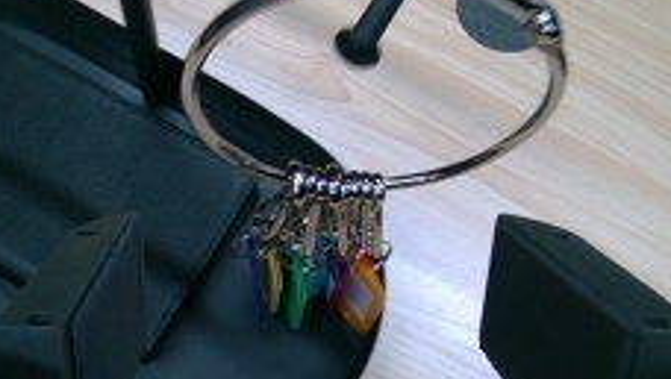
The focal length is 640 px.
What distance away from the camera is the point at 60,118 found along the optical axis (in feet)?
0.956

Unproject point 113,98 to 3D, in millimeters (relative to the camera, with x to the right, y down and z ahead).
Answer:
(-106, -43, 298)

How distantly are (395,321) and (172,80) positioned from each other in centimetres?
15.0

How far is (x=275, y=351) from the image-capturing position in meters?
0.272

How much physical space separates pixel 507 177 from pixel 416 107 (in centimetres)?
5.6

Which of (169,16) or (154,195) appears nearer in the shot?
(154,195)

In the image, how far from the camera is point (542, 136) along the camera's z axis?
0.332 meters

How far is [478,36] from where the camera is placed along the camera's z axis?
1.148ft

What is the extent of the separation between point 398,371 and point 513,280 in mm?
192

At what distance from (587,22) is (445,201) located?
13.3 centimetres

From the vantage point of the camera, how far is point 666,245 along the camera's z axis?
1.047ft

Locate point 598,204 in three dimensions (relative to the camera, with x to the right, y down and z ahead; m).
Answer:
(0.125, 0.008, 0.323)

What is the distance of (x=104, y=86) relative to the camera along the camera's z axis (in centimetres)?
30.8

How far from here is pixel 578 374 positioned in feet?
0.269

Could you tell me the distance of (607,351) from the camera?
0.252ft

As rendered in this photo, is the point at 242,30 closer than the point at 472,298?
No

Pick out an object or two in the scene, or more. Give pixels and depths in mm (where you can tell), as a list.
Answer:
- dark rectangular block (10, 165): 279 mm
- metal key ring (407, 177)

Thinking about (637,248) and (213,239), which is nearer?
(213,239)
